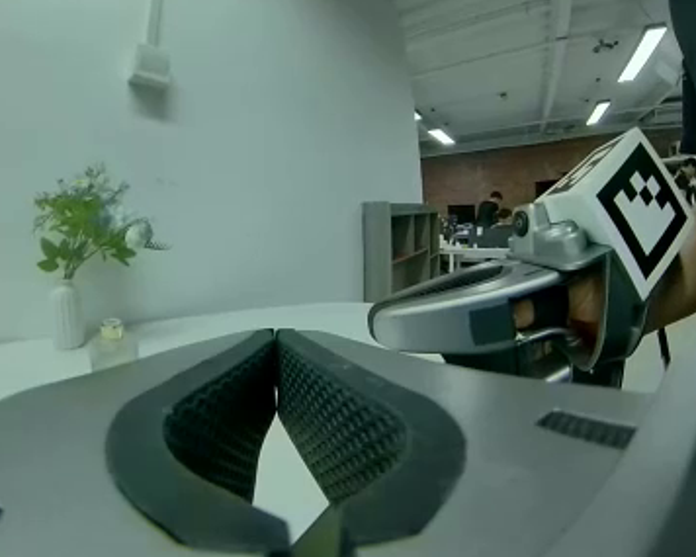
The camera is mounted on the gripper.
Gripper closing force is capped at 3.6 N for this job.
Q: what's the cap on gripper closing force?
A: 3.6 N
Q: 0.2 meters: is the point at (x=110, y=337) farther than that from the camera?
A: yes
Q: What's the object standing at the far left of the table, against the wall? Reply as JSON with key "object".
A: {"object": "white vase with green foliage and flowers"}
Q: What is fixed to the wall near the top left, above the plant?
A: a white box with conduit
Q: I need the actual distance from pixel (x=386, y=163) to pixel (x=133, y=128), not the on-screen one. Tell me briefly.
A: Going straight from pixel (x=386, y=163) to pixel (x=133, y=128) covers 1.505 meters.
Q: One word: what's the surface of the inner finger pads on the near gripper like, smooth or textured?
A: textured
